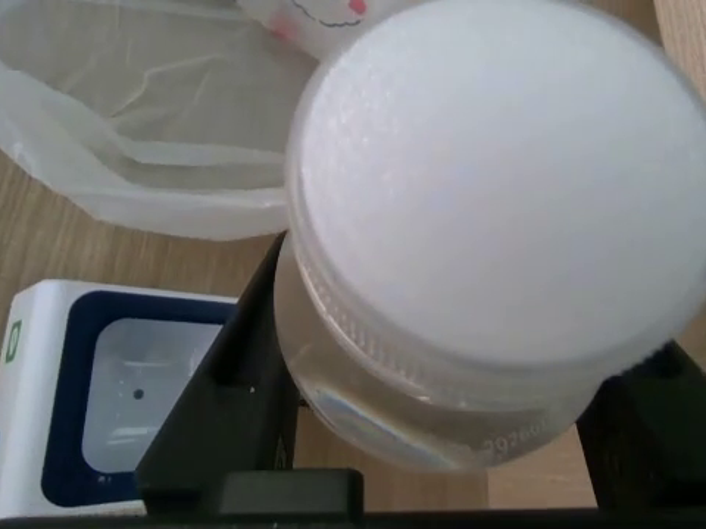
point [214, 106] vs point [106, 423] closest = point [106, 423]
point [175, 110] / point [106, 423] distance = 190 mm
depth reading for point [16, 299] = 225 mm
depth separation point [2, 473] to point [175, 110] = 120 mm
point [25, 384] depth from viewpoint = 188 mm
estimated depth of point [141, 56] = 300 mm
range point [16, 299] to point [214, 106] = 161 mm
